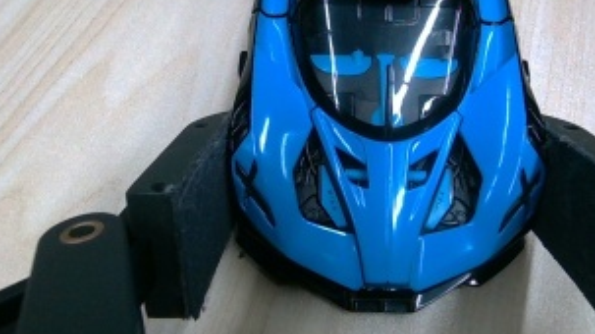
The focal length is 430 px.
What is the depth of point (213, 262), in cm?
7.6
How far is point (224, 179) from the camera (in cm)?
8.1
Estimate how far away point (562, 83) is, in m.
0.125
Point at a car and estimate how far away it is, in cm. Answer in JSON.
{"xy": [385, 126], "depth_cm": 9.0}
